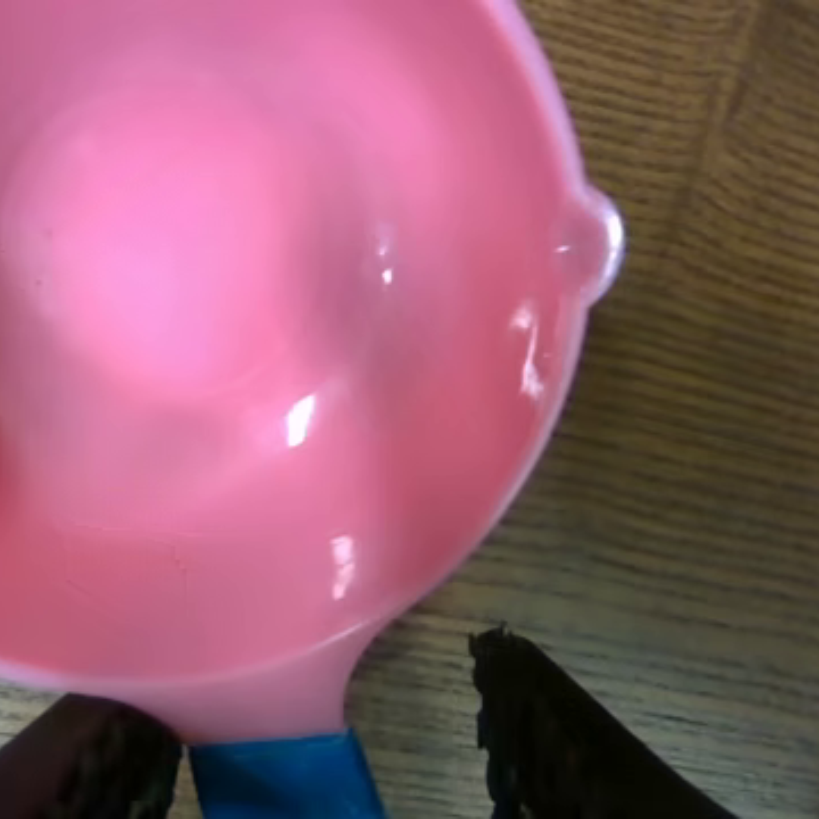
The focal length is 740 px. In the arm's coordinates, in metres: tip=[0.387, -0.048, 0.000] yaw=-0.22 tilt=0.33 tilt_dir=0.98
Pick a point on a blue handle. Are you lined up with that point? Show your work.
Blue handle: at (280, 781)
Going straight down, the gripper lands at: (337, 673)
Offset right in the image ≈ -0.008 m
Offset up in the image ≈ -0.004 m
Image right, in the arm's axes = (cos(yaw), sin(yaw)) = (cos(-0.22), sin(-0.22)) = (0.976, -0.218)
Image up, in the arm's axes = (-sin(yaw), cos(yaw)) = (0.218, 0.976)
Move = offset right × image right + offset up × image up = -0.008 × (0.976, -0.218) + (-0.004) × (0.218, 0.976) = (-0.009, -0.002) m
Target = tip + move = (0.387, -0.048) + (-0.009, -0.002) = (0.378, -0.050) m
Distance to move = √((-0.009)² + (-0.002)²) = 0.009 m
Lined up (within 0.02 m)? 0.009 < 0.02, so yes
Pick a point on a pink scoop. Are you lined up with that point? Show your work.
Pink scoop: at (94, 319)
Going straight down, the gripper lands at: (337, 673)
Offset right in the image ≈ -0.028 m
Offset up in the image ≈ 0.045 m
Image right, in the arm's axes = (cos(yaw), sin(yaw)) = (cos(-0.22), sin(-0.22)) = (0.976, -0.218)
Image up, in the arm's axes = (-sin(yaw), cos(yaw)) = (0.218, 0.976)
Move = offset right × image right + offset up × image up = -0.028 × (0.976, -0.218) + 0.045 × (0.218, 0.976) = (-0.018, 0.050) m
Target = tip + move = (0.387, -0.048) + (-0.018, 0.050) = (0.369, 0.002) m
Distance to move = √((-0.018)² + 0.050²) = 0.053 m
Lined up (within 0.02 m)? 0.053 ≥ 0.02, so no
